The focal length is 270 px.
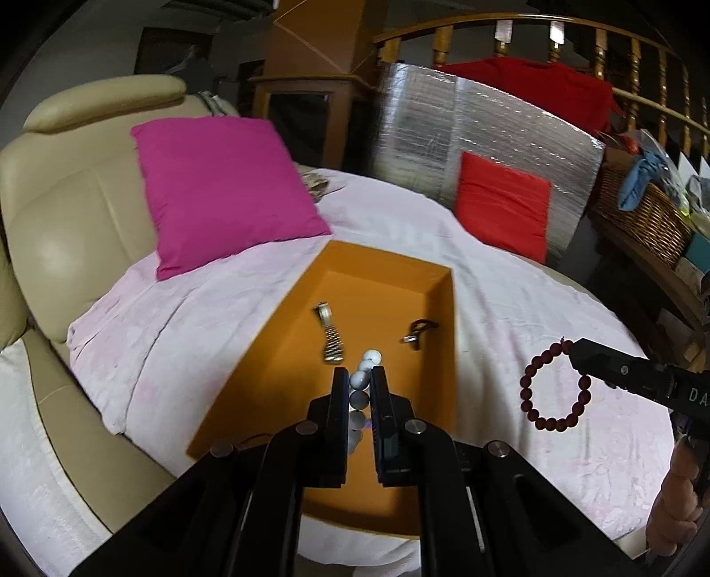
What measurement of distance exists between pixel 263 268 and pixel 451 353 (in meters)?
0.341

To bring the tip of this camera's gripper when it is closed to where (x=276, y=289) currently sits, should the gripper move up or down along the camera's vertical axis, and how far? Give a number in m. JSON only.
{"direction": "up", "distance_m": 0.058}

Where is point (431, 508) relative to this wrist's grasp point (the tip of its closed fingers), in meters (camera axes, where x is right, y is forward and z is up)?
(0.018, -0.082, -0.013)

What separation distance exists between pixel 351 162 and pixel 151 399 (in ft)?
3.532

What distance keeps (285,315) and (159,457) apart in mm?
241

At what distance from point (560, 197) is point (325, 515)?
1.307 m

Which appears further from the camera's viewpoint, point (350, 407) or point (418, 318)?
point (418, 318)

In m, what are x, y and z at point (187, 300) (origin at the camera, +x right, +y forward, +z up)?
(-0.255, 0.361, 0.006)

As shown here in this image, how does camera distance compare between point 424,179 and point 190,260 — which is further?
point 424,179

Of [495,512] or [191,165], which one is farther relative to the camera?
[191,165]

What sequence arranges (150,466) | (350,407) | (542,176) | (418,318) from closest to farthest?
(350,407) < (150,466) < (418,318) < (542,176)

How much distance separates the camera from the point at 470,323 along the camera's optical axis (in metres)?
0.408

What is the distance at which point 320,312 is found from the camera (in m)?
0.350

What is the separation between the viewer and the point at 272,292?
0.408m

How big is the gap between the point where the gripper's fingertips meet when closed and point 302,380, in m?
0.174

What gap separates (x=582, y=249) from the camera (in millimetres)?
928

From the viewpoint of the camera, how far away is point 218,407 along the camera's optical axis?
0.657 ft

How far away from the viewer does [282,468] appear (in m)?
0.061

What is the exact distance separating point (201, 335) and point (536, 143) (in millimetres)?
1271

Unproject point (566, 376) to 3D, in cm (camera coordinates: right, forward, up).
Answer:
(34.3, 33.0, -11.6)

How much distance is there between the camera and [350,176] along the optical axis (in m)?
0.779

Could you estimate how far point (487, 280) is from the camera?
53.7 centimetres

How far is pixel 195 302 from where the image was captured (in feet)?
1.185

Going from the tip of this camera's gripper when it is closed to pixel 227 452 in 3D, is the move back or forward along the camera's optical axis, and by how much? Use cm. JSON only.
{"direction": "back", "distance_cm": 6.5}

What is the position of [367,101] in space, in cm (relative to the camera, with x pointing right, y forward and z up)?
(5.4, 90.6, 84.5)

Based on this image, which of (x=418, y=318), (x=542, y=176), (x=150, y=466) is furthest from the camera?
(x=542, y=176)

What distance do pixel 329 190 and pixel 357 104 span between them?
49.5 cm
